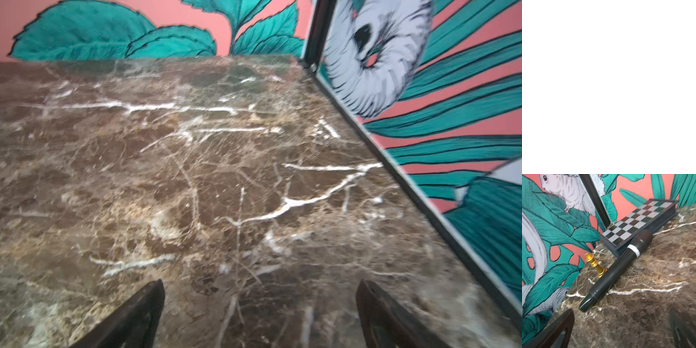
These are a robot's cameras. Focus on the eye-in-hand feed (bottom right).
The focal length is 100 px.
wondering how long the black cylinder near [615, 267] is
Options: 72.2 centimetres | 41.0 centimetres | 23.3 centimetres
23.3 centimetres
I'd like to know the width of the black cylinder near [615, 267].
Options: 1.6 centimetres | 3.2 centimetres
3.2 centimetres
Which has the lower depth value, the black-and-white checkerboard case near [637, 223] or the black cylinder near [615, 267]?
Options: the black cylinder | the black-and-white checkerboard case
the black cylinder
